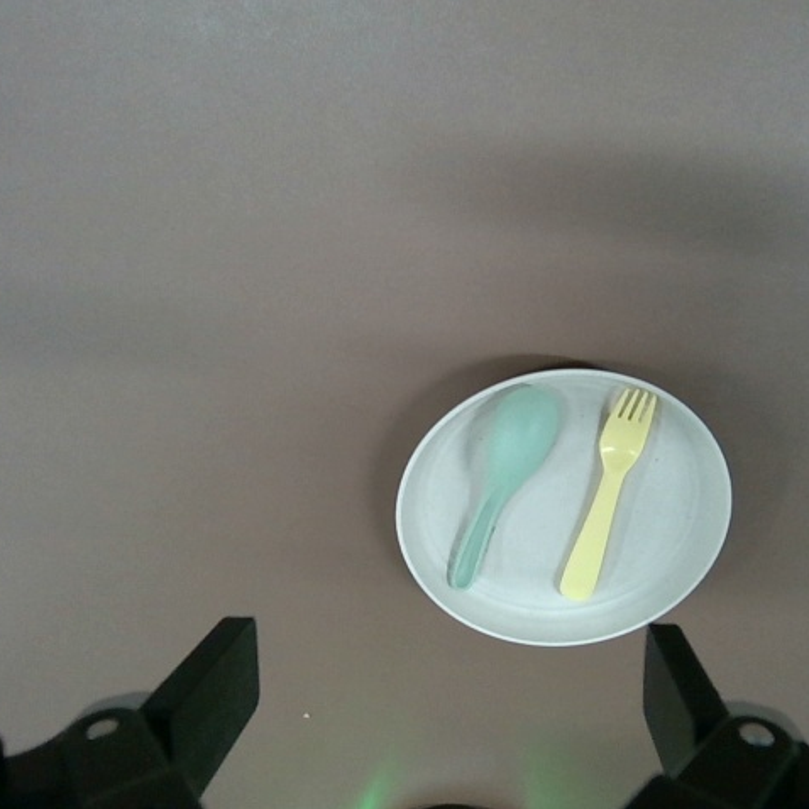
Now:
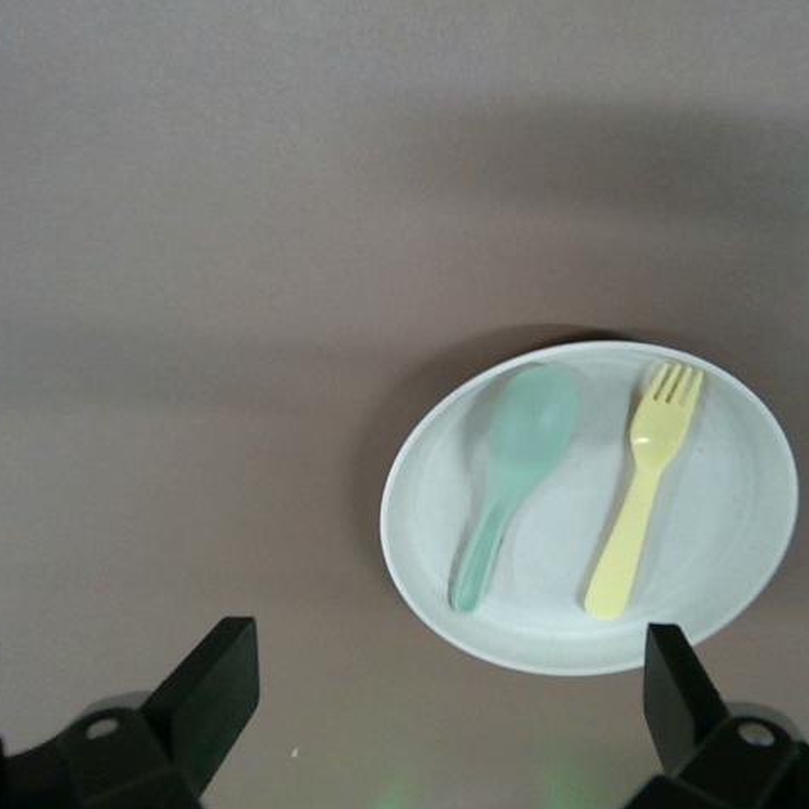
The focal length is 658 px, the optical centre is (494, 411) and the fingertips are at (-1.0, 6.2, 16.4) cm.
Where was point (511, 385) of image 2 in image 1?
[506, 401]
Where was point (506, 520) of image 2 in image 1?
[497, 512]
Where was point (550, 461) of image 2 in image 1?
[535, 464]
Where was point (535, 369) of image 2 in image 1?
[525, 389]
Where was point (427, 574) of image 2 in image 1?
[431, 555]
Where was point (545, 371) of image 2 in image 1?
[533, 391]
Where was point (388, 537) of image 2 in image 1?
[402, 522]
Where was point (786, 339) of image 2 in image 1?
[725, 373]
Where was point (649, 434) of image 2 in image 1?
[614, 444]
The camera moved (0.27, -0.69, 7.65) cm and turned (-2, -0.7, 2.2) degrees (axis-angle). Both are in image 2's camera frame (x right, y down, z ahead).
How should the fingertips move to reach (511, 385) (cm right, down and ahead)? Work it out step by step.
Same point in image 1: (506, 401)
Lens distortion: small
With the camera's turn undone = (506, 401) rotated by (2, 0.7, -2.2) degrees = (513, 377)
Parallax in y = 377 - 385 = -8 px, too small to triangulate
Depth: about 28.8 cm
Right of the camera = (x - centre x) * depth / focal length = (511 - 494) * 28.8 / 658 = 0.7 cm
Down from the camera = (y - centre y) * depth / focal length = (385 - 411) * 28.8 / 658 = -1.1 cm
From the fingertips = (right, down, depth) - fingertips = (0.7, -1.1, 28.8) - (-1.0, 6.2, 16.4) = (1.7, -7.3, 12.4) cm
Would the fingertips close on that exact spot? no
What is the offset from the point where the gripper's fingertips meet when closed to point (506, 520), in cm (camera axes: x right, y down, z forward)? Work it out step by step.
Same point in image 1: (497, 512)
Lens distortion: small
With the camera's turn undone = (497, 512) rotated by (2, 0.7, -2.2) degrees = (508, 488)
Parallax in y = 488 - 520 = -32 px
Pixels from centre = 488 - 411 = 77 px
Depth = (focal length * move down - pixels from centre * move ahead) / parallax = (658 * (-0.69) - 77 * 7.65) / (-32) = (-454.02 - 589.05) / (-32) = -1043.07 / (-32) = 32.6 cm
Right of the camera = (x - centre x) * depth / focal length = (506 - 494) * 32.6 / 658 = 0.6 cm
Down from the camera = (y - centre y) * depth / focal length = (520 - 411) * 32.6 / 658 = 5.4 cm
From the fingertips = (right, down, depth) - fingertips = (0.6, 5.4, 32.6) - (-1.0, 6.2, 16.4) = (1.6, -0.8, 16.2) cm
Would the fingertips close on that exact spot? no
